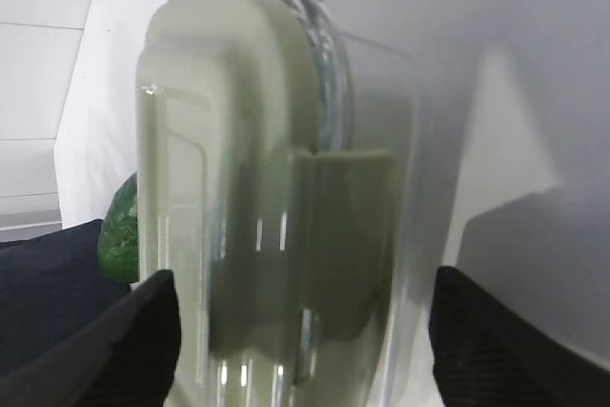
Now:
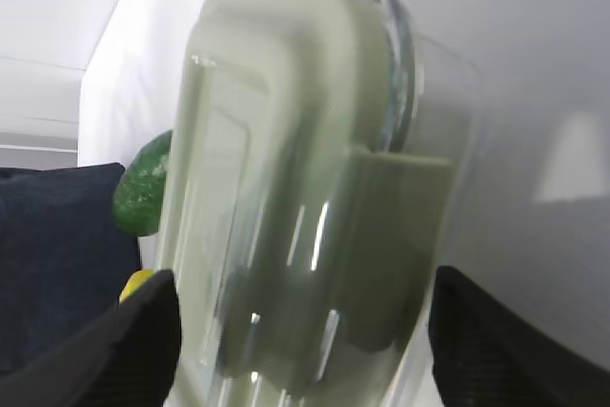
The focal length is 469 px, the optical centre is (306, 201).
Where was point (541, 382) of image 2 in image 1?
on the gripper
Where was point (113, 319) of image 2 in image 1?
on the gripper
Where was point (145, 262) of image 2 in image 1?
hidden
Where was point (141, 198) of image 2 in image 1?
[123, 242]
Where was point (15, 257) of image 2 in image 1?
[13, 327]
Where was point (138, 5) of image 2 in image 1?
[93, 64]
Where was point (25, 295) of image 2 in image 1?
[28, 362]
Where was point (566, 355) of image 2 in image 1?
on the gripper
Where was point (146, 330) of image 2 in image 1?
on the gripper
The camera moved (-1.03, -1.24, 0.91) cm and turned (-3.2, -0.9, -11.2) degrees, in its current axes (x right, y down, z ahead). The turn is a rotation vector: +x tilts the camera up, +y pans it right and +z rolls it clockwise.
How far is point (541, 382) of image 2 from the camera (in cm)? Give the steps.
Match in image 1: it moves with the camera, so can't triangulate
Depth by eye ≈ 7.1 cm
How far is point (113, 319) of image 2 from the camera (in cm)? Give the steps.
Match in image 1: it moves with the camera, so can't triangulate
Depth by eye ≈ 9.1 cm
